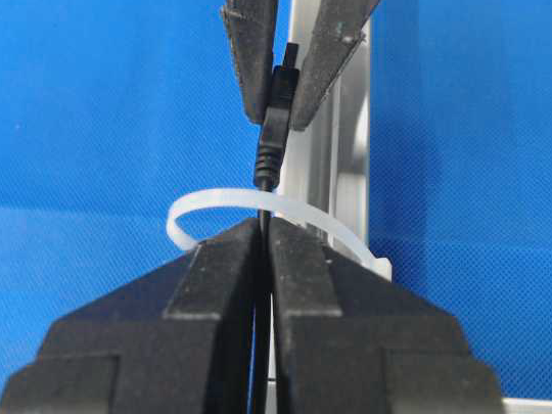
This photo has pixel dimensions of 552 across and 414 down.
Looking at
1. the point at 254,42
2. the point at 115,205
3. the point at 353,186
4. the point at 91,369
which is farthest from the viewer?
the point at 115,205

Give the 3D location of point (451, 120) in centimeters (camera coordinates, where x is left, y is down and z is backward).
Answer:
(-6.6, -3.3, -25.2)

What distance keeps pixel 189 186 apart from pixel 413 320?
6.78 inches

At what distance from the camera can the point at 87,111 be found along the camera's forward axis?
26.2cm

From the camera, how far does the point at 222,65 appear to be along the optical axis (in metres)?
0.27

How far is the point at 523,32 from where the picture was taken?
0.27 metres

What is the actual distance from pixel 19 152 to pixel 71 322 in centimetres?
19.3

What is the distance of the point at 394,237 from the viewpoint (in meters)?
0.23

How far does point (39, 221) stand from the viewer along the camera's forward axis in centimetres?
24.1

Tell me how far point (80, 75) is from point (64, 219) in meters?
0.07

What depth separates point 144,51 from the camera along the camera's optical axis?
0.27 metres

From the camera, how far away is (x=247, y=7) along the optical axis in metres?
0.14

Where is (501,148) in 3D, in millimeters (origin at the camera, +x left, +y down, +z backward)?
(-83, -21, -245)

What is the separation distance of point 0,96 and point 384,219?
161 millimetres

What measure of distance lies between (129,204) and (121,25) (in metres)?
0.09

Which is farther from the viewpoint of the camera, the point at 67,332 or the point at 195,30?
the point at 195,30

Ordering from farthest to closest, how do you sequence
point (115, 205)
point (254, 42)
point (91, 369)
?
point (115, 205), point (254, 42), point (91, 369)

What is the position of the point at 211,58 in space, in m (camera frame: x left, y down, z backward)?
(0.026, -0.060, -0.271)

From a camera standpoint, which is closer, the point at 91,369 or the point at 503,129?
the point at 91,369

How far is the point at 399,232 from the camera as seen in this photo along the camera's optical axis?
232 millimetres

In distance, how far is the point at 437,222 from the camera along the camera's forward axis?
0.23 meters

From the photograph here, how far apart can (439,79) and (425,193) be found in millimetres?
51

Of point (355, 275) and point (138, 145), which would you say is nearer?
point (355, 275)
